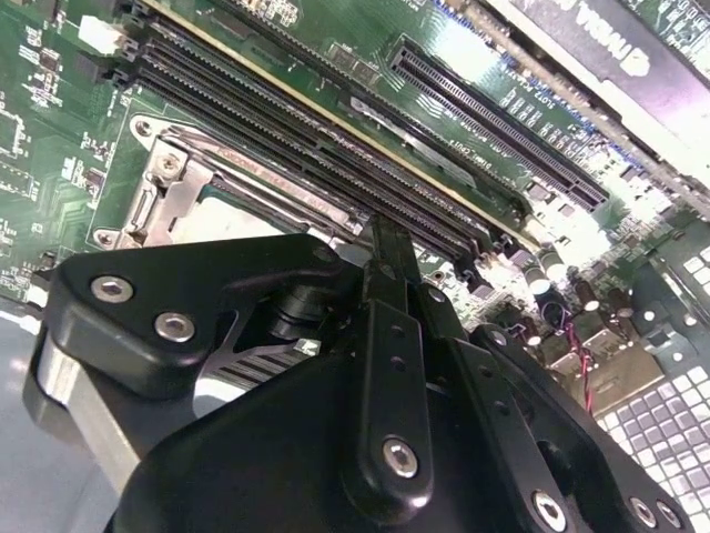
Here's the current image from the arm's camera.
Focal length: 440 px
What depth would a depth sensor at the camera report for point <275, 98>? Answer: 144mm
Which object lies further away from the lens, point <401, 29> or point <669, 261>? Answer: Point <669, 261>
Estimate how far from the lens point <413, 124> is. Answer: 149mm
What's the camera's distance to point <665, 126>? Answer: 76mm
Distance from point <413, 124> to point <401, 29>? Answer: 30mm
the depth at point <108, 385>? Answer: 68mm
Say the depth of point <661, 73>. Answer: 71mm
